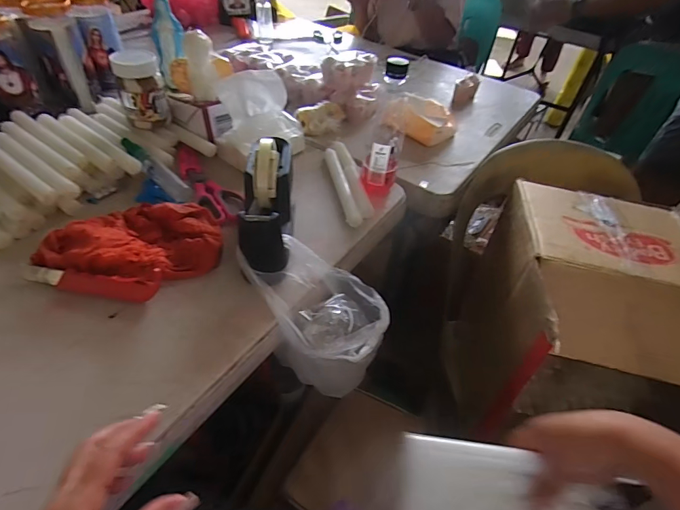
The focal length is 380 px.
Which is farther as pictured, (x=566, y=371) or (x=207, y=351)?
(x=566, y=371)

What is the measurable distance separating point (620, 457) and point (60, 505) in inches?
16.98

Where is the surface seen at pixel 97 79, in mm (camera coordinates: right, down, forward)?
(-490, -355, 775)

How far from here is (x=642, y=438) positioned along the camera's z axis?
32.1 centimetres

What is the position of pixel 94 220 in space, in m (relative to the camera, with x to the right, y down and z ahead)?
(-0.329, -0.046, 0.513)

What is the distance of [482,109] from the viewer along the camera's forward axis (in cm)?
96.2

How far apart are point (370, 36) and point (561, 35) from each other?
0.891m

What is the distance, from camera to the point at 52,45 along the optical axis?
2.254ft

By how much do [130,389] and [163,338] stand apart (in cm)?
6.1

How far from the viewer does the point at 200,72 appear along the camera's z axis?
0.678 metres

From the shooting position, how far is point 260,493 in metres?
0.759

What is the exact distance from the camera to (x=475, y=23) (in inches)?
61.15

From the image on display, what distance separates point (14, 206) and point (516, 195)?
2.459 ft

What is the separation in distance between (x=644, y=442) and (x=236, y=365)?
0.381 m

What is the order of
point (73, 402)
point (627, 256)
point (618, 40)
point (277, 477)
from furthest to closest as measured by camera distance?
point (618, 40), point (277, 477), point (627, 256), point (73, 402)

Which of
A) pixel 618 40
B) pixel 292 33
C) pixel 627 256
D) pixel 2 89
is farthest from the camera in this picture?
pixel 618 40

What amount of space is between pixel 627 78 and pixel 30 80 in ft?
6.203

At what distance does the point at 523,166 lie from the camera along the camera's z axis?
74.1cm

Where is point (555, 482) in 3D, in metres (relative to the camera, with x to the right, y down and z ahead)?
(0.205, 0.218, 0.367)

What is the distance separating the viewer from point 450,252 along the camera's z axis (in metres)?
0.749

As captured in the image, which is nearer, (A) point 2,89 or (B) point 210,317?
(B) point 210,317

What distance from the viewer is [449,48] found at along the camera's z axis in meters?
1.371

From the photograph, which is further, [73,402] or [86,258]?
[86,258]
